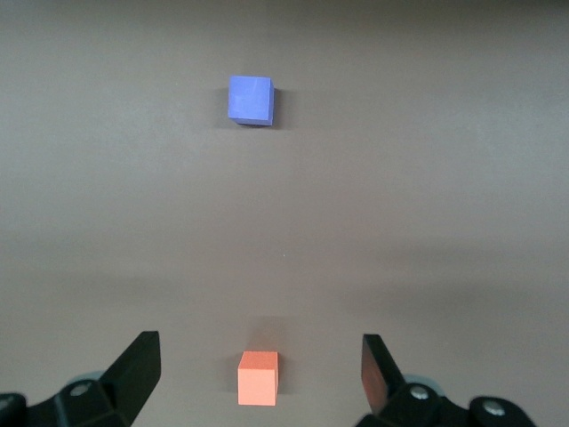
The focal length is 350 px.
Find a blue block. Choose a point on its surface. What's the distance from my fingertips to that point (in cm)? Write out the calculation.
Where the fingertips would meet: pixel (264, 340), depth ~ 16.4 cm
Blue block: pixel (252, 93), depth ~ 49.5 cm
Ahead = object depth - fingertip depth = 49.5 - 16.4 = 33.1 cm
Right of the fingertips ~ -3.9 cm
Down from the fingertips ~ -23.4 cm
Total distance = sqrt(ahead**2 + right**2 + down**2) = sqrt(33.1**2 + (-3.9)**2 + (-23.4)**2) = 40.7 cm
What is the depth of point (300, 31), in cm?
53.9
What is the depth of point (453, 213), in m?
0.563
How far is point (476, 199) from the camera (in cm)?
55.8
